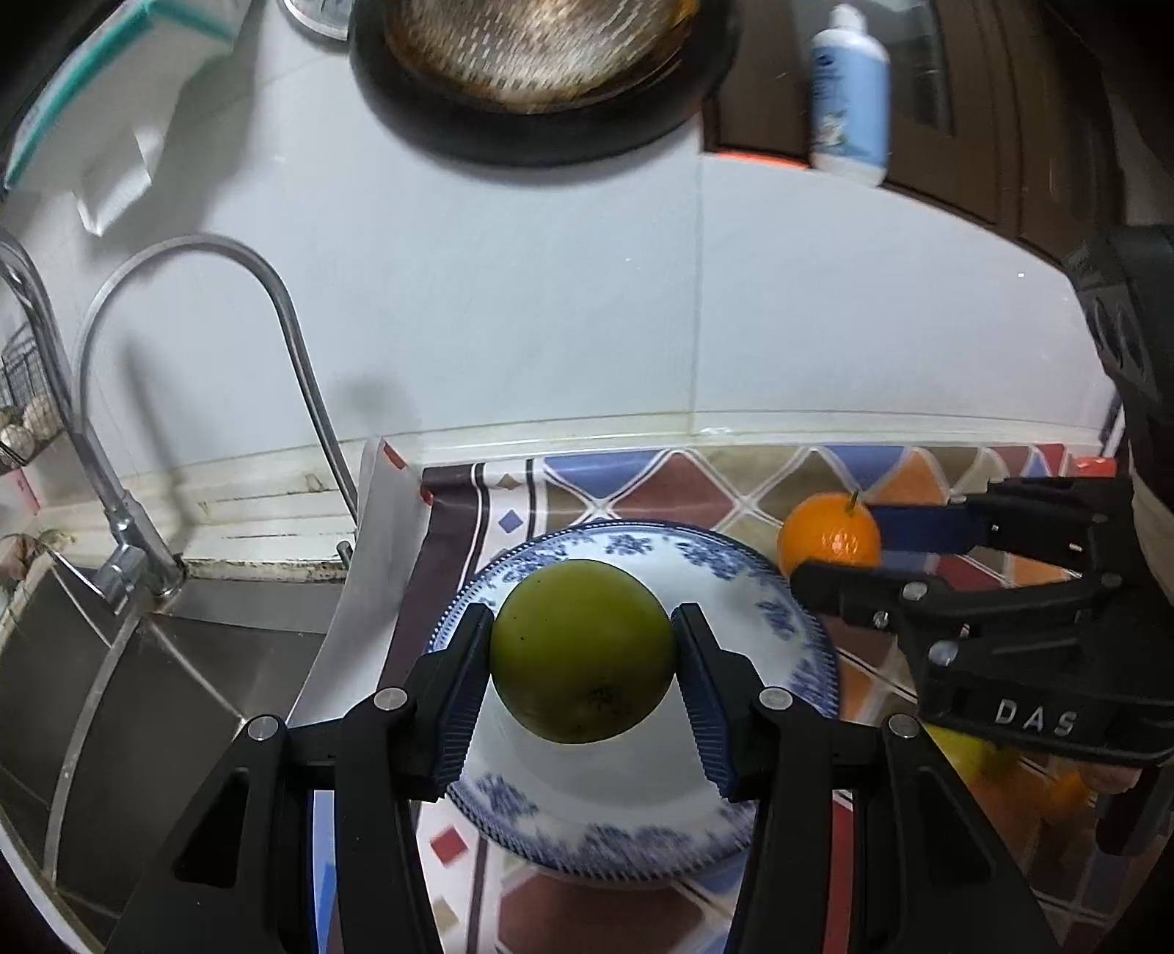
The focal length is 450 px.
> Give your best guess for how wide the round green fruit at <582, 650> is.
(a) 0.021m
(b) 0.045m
b
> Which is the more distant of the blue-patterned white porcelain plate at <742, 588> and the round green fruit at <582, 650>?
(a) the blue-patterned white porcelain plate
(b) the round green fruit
a
